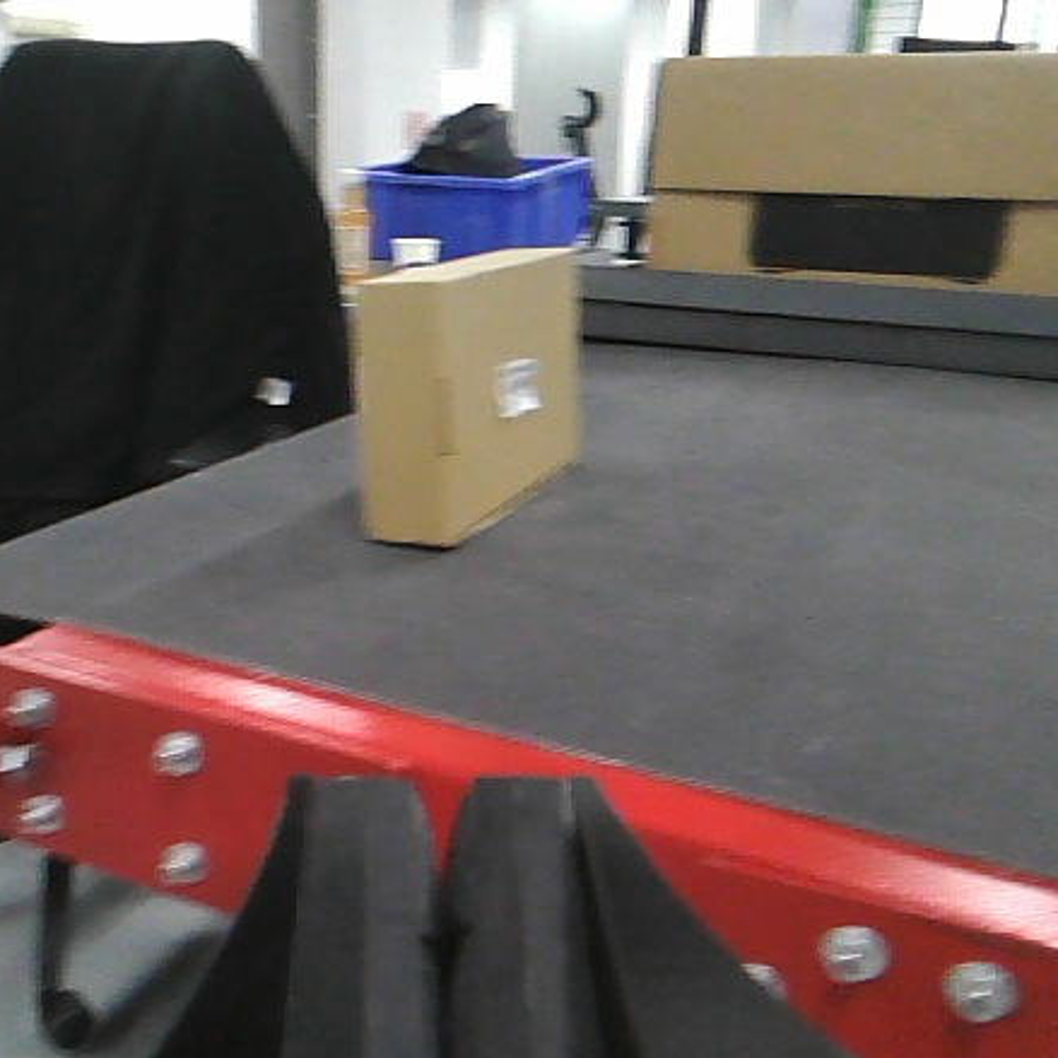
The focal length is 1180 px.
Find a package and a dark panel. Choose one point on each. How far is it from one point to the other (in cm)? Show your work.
Package: at (468, 398), depth ≈ 68.3 cm
Dark panel: at (880, 237), depth ≈ 124.6 cm
Gap across the image ≈ 50.1 cm
Depth gap = 124.6 - 68.3 = 56.3 cm
Total distance = sqrt(gap across the image^2 + depth gap^2) = sqrt(50.1^2 + 56.3^2) = 75.4 cm
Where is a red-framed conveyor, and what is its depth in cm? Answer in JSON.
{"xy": [827, 603], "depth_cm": 61.5}
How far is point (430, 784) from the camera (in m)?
0.418
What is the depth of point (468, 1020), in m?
0.084
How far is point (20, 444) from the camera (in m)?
1.170
